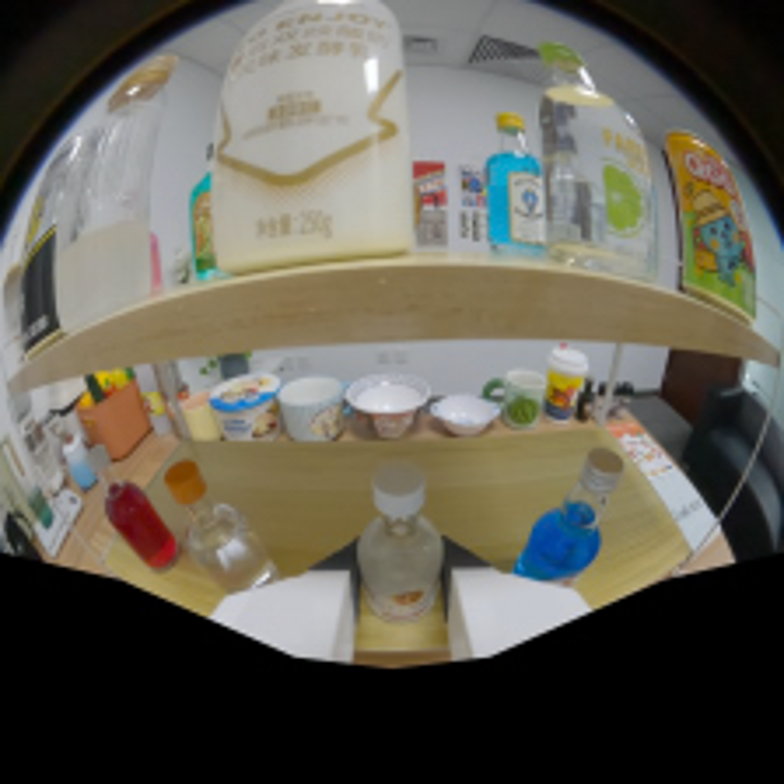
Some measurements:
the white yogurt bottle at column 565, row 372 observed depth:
0.516 m
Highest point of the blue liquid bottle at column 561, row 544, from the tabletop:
0.099 m
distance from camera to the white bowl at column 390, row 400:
0.561 m
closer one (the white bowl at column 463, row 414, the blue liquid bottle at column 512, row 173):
the blue liquid bottle
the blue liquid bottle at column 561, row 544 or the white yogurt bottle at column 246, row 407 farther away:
the white yogurt bottle
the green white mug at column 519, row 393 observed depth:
0.530 m
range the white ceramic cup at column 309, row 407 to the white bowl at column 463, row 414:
0.289 m
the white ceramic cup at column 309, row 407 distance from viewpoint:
0.493 m
